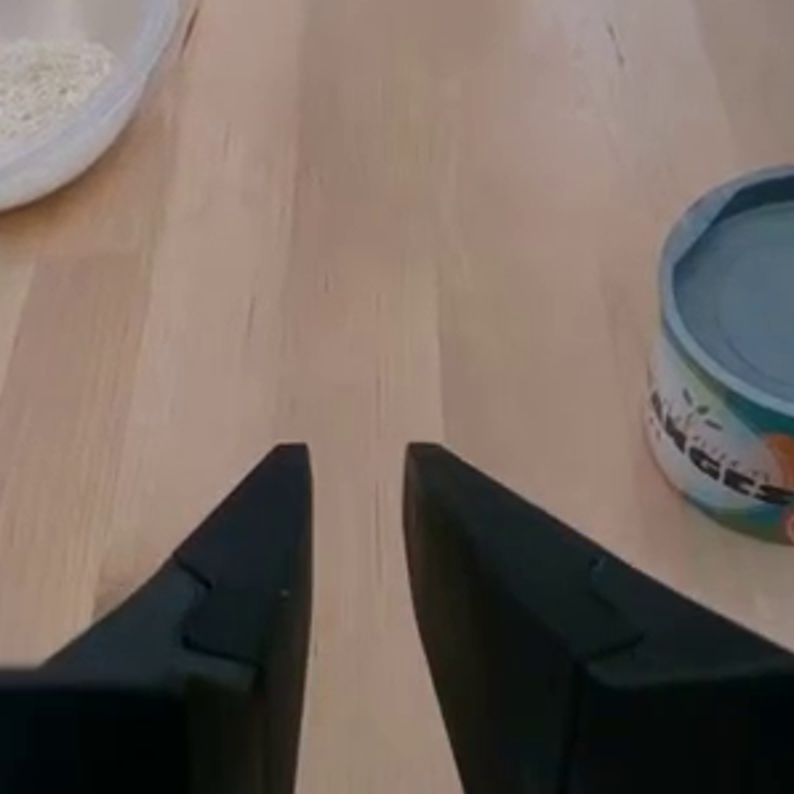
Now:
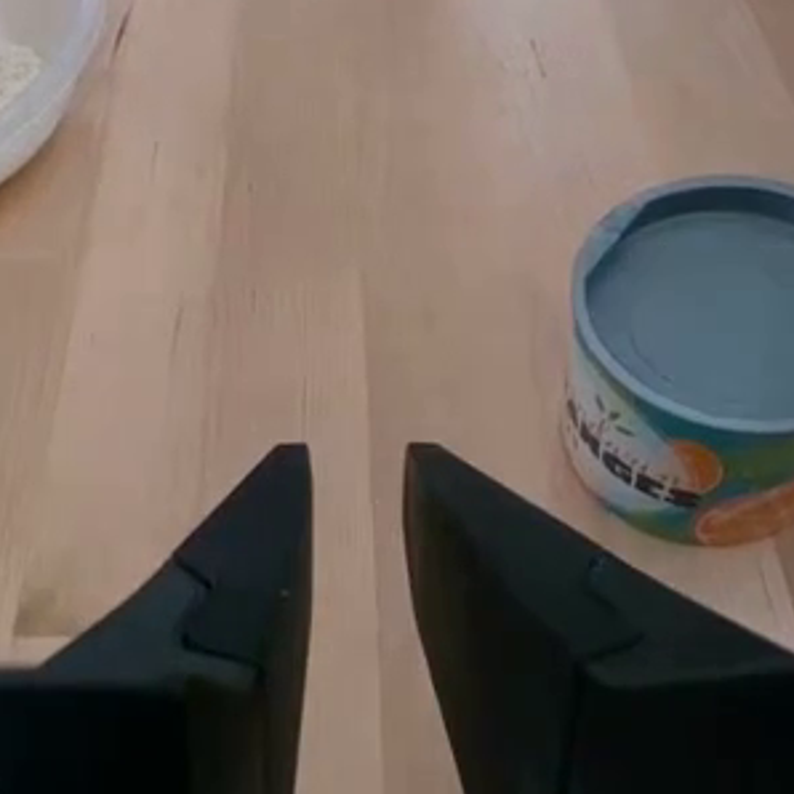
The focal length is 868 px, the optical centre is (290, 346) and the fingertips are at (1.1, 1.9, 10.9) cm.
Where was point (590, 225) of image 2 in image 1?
[677, 214]
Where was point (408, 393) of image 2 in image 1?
[482, 387]
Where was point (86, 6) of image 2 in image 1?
[156, 2]
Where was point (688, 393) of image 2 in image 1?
[784, 385]
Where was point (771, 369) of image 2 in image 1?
out of view
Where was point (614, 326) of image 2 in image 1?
[703, 317]
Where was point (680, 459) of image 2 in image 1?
[773, 454]
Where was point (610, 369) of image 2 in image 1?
[699, 361]
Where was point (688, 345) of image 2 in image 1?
[783, 336]
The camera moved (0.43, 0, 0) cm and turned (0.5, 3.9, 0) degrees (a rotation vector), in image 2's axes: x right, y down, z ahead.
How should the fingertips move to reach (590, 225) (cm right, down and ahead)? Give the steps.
Match in image 1: (677, 214)
Lens distortion: small, but there's too little parallax to triangulate reliably
Depth ≈ 26.2 cm
Right of the camera = (x - centre x) × depth / focal length = (590 - 290) × 26.2 / 868 = 9.1 cm
Down from the camera = (y - centre y) × depth / focal length = (225 - 346) × 26.2 / 868 = -3.7 cm
From the fingertips = (right, down, depth) - fingertips = (9.1, -3.7, 26.2) - (1.1, 1.9, 10.9) = (8.0, -5.6, 15.3) cm
Between the fingers? no
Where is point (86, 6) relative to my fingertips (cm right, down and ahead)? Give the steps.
Match in image 1: (156, 2)
Lens distortion: small, but there's too little parallax to triangulate reliably
Depth ≈ 30.0 cm
Right of the camera = (x - centre x) × depth / focal length = (86 - 290) × 30.0 / 868 = -7.1 cm
Down from the camera = (y - centre y) × depth / focal length = (6 - 346) × 30.0 / 868 = -11.8 cm
From the fingertips = (right, down, depth) - fingertips = (-7.1, -11.8, 30.0) - (1.1, 1.9, 10.9) = (-8.2, -13.7, 19.1) cm
Between the fingers? no
